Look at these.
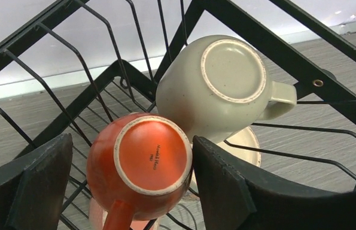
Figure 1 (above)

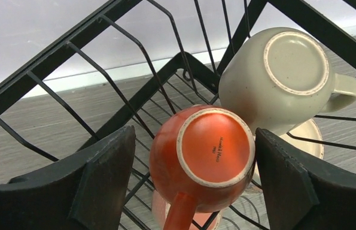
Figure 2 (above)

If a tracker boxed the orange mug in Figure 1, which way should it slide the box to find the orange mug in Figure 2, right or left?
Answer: Right.
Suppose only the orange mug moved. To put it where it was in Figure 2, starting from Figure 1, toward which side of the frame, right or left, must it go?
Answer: Right.
